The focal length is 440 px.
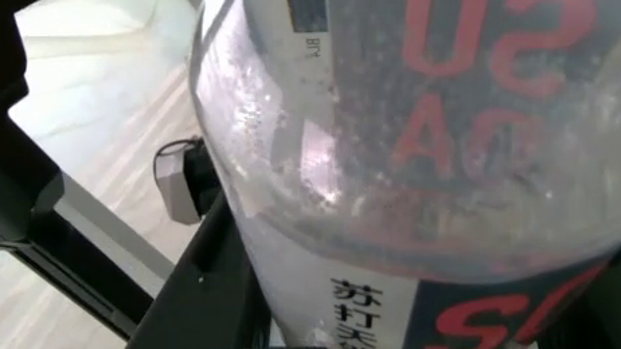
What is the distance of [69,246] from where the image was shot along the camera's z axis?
32.1cm

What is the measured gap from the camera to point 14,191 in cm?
27.6

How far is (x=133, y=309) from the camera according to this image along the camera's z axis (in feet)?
1.178

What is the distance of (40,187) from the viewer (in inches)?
11.23
